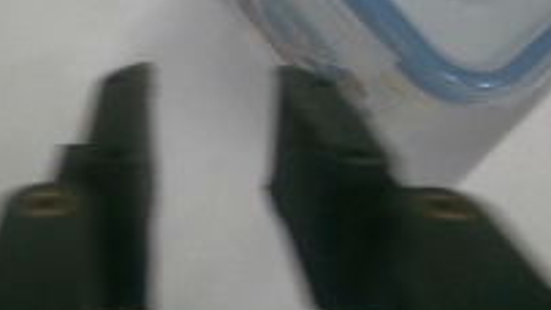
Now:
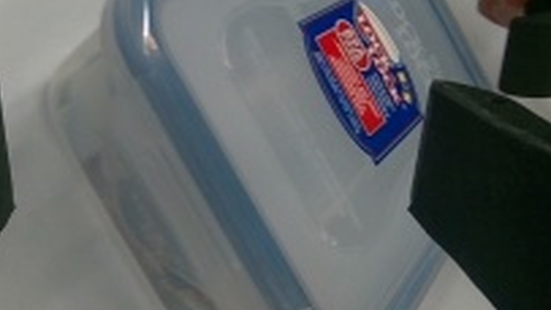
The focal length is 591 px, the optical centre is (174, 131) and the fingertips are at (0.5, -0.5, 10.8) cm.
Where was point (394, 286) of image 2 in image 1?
[532, 35]
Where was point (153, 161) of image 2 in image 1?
out of view
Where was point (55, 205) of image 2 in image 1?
[223, 41]
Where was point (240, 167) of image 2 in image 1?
out of view
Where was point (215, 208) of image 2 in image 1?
out of view
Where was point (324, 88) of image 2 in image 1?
out of view
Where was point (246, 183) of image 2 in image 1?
out of view
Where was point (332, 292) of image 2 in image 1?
[456, 39]
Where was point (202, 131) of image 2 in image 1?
out of view
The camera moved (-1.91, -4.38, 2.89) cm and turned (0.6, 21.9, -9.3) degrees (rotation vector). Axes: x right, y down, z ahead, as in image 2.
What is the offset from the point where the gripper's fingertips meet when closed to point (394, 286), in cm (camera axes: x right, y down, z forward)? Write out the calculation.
Same point in image 1: (532, 35)
Lens distortion: small
With the camera's turn undone = (532, 35) rotated by (-0.6, -21.9, 9.3) degrees = (280, 88)
Shift in y = 88 - 286 = -198 px
Pixels from centre = 88 - 131 = -43 px
Depth = (focal length * move down - pixels from centre * move ahead) / shift = (591 * (-4.38) - (-43) * 2.89) / (-198) = (-2588.58 - (-124.27)) / (-198) = -2464.31 / (-198) = 12.4 cm
Right of the camera = (x - centre x) * depth / focal length = (394 - 174) * 12.4 / 591 = 4.6 cm
Down from the camera = (y - centre y) * depth / focal length = (286 - 131) * 12.4 / 591 = 3.3 cm
From the fingertips = (right, down, depth) - fingertips = (4.6, 3.3, 12.4) - (0.5, -0.5, 10.8) = (4.1, 3.8, 1.6) cm
Between the fingers? no
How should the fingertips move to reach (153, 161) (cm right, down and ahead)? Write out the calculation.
Same point in image 1: out of view, so can't triangulate
Estimated depth ≈ 11.6 cm
Right of the camera = (x - centre x) * depth / focal length = (153 - 174) * 11.6 / 591 = -0.4 cm
Down from the camera = (y - centre y) * depth / focal length = (161 - 131) * 11.6 / 591 = 0.6 cm
From the fingertips = (right, down, depth) - fingertips = (-0.4, 0.6, 11.6) - (0.5, -0.5, 10.8) = (-0.9, 1.1, 0.8) cm
Between the fingers? maybe
